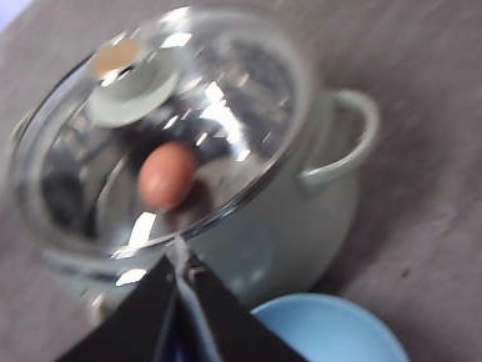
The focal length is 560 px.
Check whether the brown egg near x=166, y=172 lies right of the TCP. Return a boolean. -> False
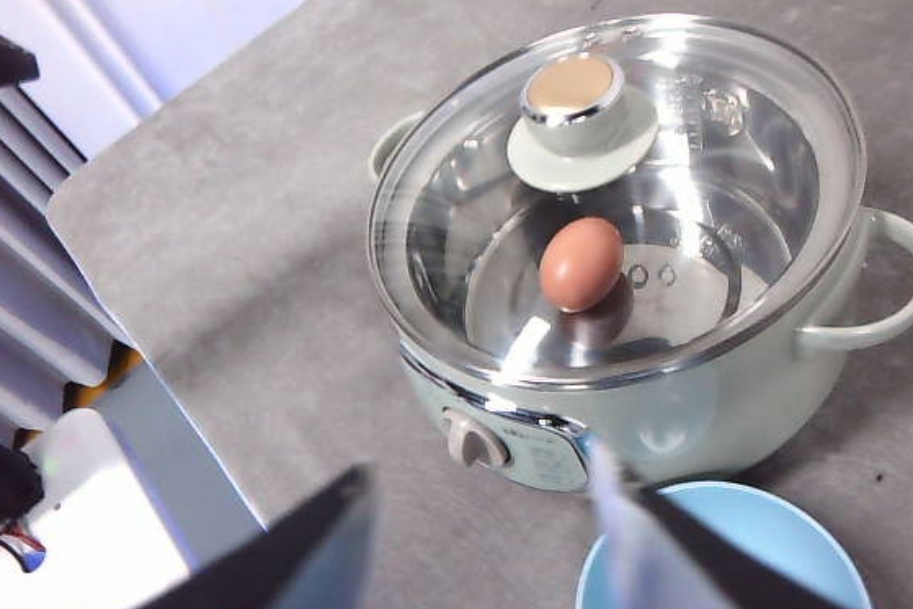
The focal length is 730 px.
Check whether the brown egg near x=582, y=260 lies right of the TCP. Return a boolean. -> True
